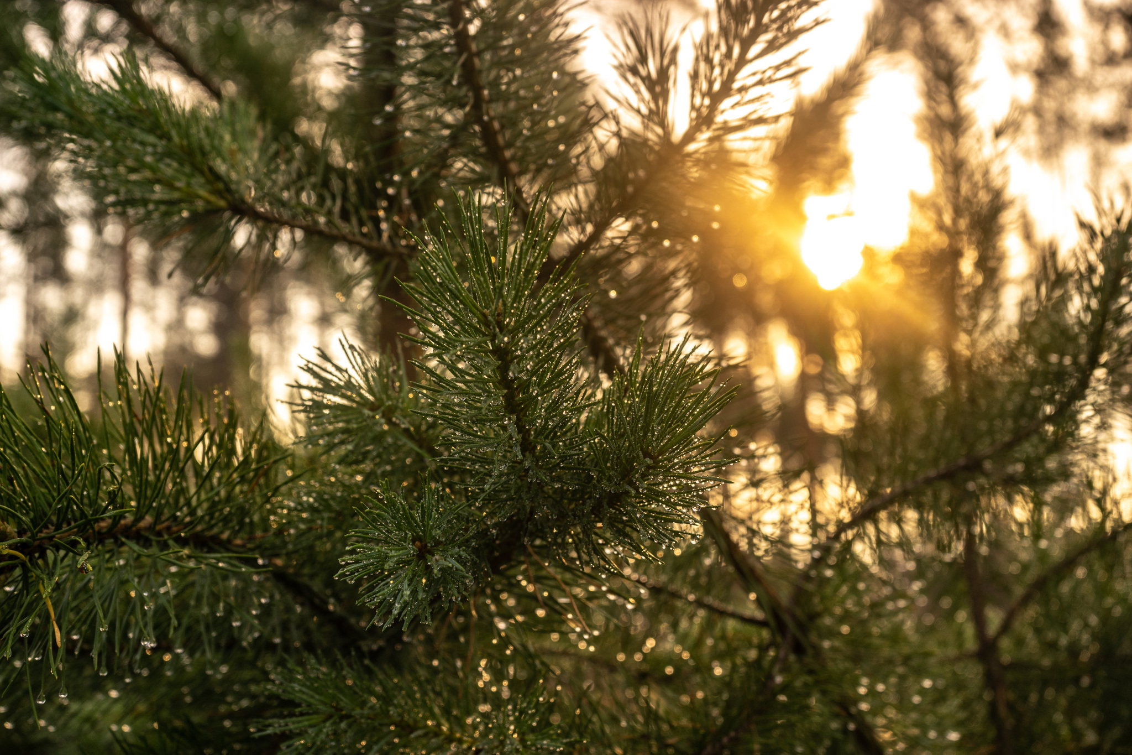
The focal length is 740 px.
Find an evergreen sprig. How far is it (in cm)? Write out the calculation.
Pixel: (412, 555)
Edge pixels: (388, 625), (433, 482)
Span in pixels = sqrt((433 - 388)**2 + (625 - 482)**2) = 150 px
Physical span ~ 8.0 cm
Depth = focal length * physical span / span in pixels = 740 * 8.0 / 150 = 39.5 cm
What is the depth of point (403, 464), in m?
0.533
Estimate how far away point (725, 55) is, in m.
0.521
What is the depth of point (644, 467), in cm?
38.9
